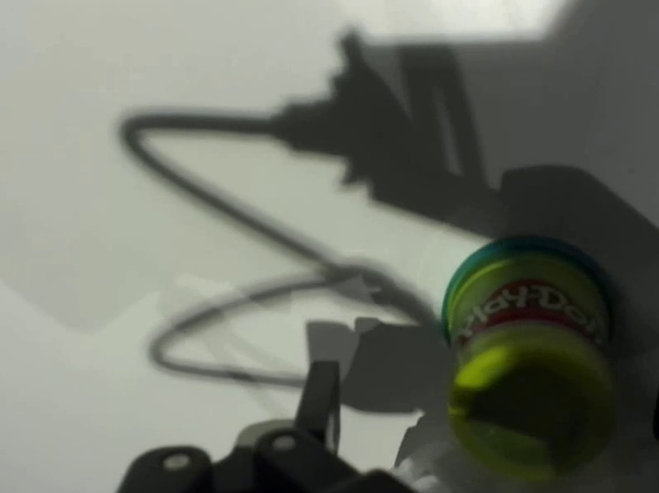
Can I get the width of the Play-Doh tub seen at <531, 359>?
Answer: 35 millimetres
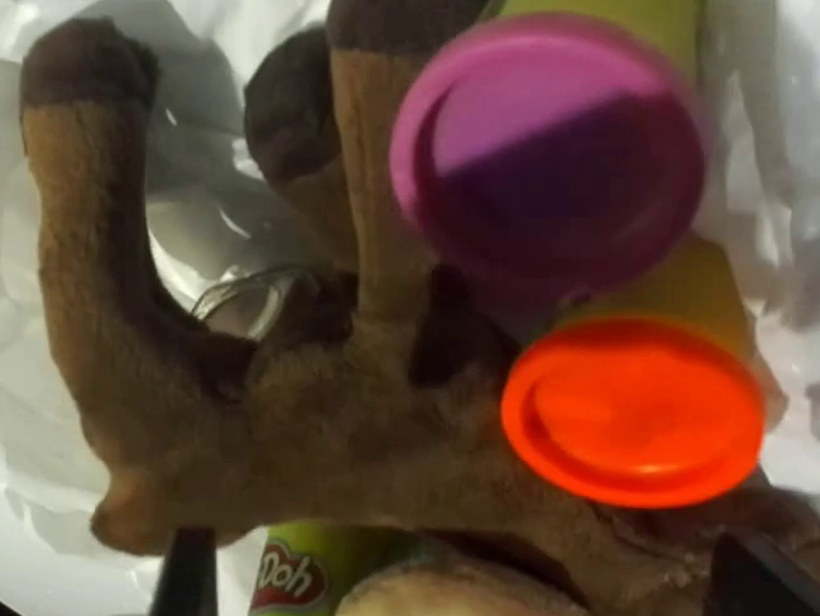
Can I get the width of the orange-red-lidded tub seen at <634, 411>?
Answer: 48 millimetres
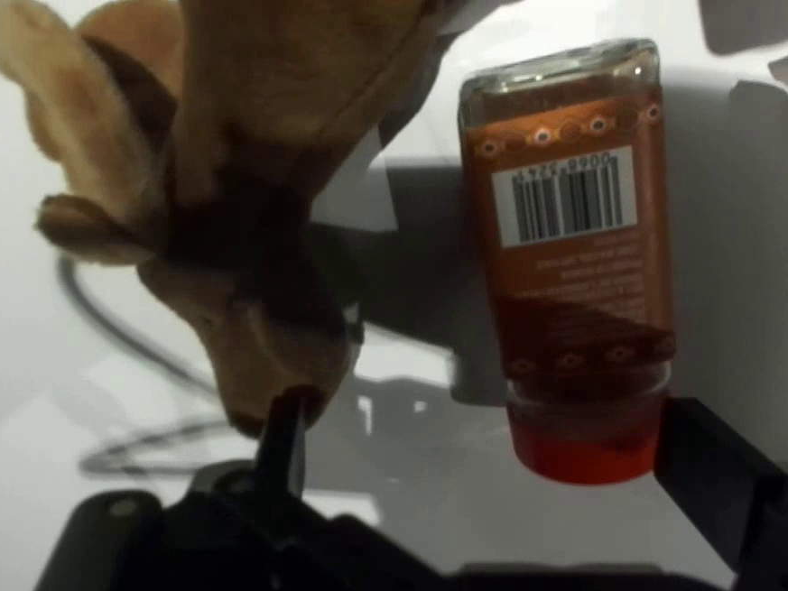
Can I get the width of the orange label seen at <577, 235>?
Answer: 41 millimetres
